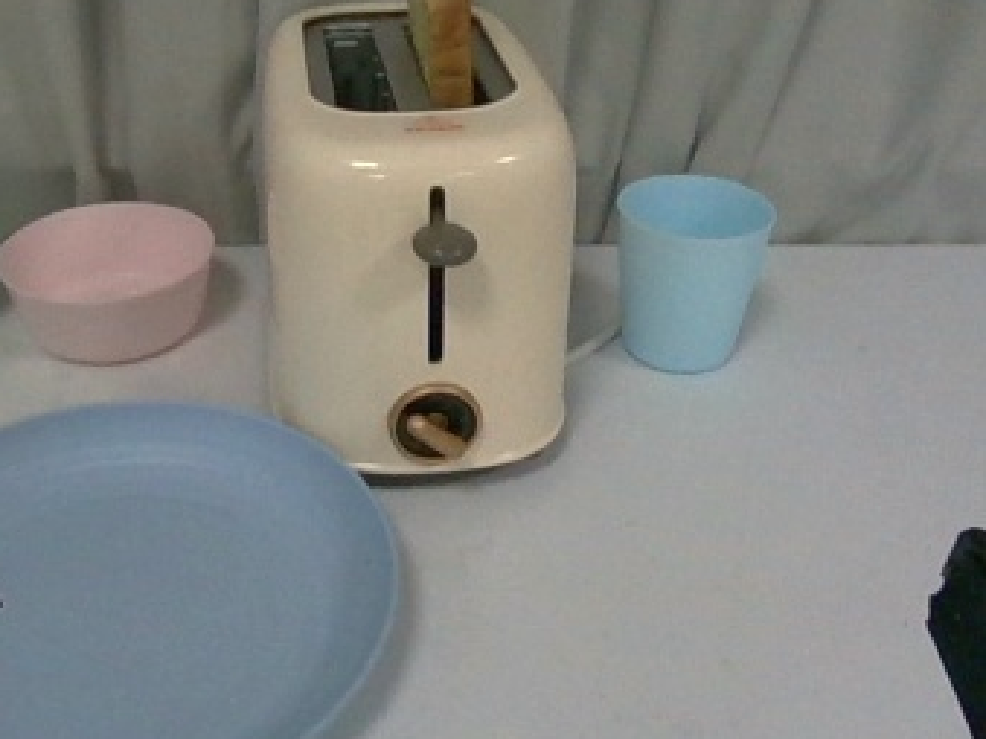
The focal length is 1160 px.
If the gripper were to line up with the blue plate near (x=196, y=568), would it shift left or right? left
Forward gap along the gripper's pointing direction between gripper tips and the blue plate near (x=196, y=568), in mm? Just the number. 280
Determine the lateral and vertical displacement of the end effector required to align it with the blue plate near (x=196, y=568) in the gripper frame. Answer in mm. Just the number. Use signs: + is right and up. [-61, -256]
